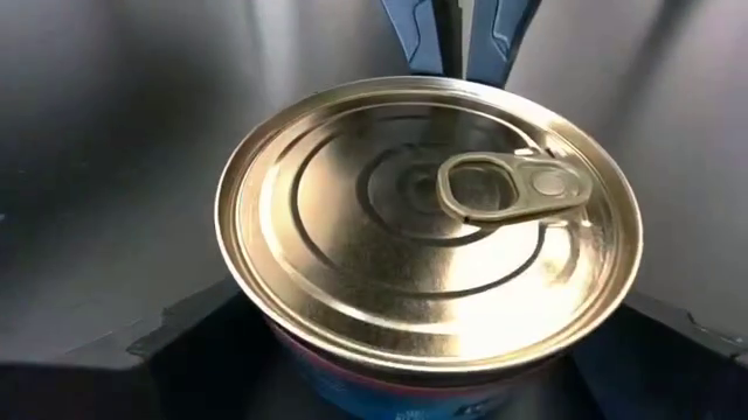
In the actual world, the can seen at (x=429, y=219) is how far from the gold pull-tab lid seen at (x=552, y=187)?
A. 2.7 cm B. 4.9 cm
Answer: A
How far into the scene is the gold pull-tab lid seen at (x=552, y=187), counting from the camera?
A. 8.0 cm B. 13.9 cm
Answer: A
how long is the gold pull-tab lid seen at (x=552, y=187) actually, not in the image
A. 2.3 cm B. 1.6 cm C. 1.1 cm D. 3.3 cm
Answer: D
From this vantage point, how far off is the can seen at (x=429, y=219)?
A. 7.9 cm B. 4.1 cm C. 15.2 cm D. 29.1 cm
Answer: A
